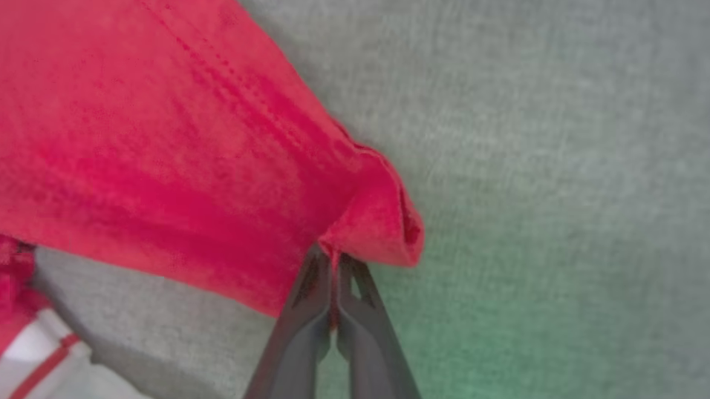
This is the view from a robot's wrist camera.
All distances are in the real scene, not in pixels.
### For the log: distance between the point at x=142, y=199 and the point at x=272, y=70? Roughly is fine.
5 centimetres

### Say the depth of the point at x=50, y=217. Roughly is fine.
10 centimetres

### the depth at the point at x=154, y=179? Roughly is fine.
10 centimetres

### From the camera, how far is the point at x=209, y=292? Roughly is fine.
10 centimetres

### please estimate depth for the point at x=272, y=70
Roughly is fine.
10 centimetres

